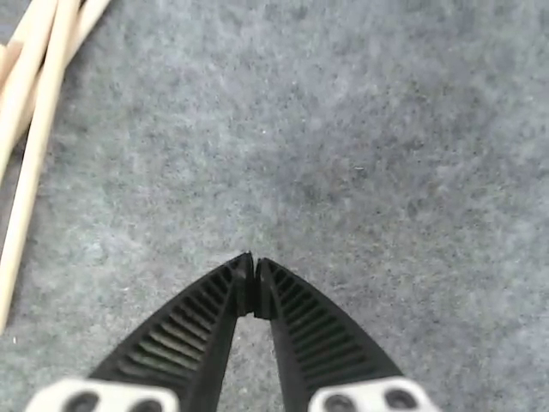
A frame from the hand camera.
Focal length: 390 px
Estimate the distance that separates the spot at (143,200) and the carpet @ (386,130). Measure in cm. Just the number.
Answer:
9.4
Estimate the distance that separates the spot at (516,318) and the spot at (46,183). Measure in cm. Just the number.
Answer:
18.6
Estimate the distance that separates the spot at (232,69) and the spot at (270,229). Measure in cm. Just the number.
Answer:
6.1
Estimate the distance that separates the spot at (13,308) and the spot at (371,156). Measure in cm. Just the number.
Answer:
14.9
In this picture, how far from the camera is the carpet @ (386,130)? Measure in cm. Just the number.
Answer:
14.3
